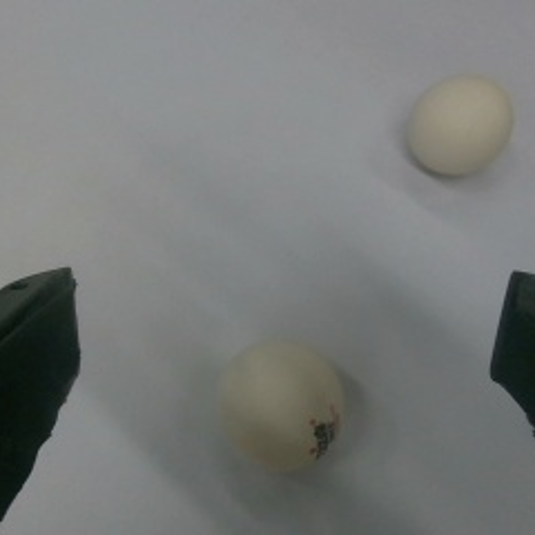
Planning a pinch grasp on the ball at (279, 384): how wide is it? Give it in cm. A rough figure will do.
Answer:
Approximately 4 cm.
